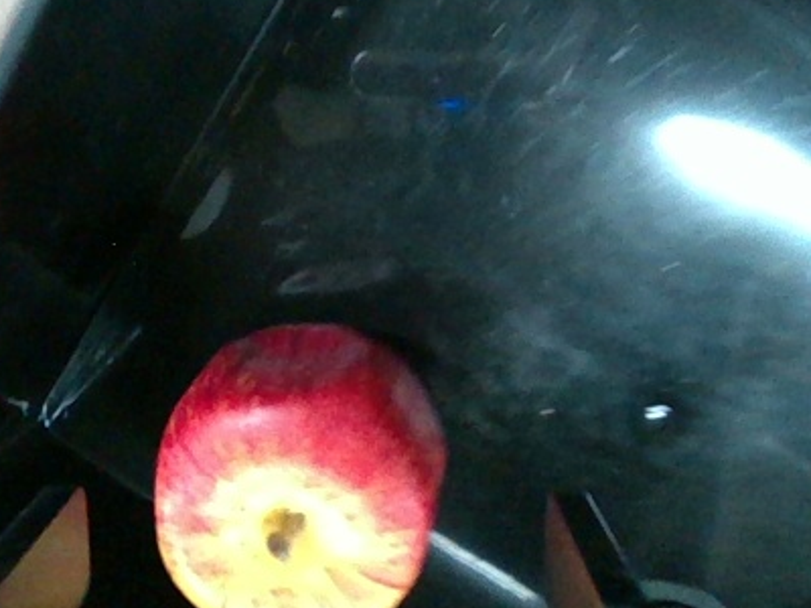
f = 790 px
Question: Tell me if the box at (623, 153) is on the left or right side of the fingertips as seen in the image.
Answer: right

Question: Pretend the robot grabs the apple and brings it to the box at (623, 153). Does the gripper carry it left or right in the frame?
Answer: right

Question: Which direction in the image, down or up, should the box at (623, 153) be moved toward the apple?
Answer: down

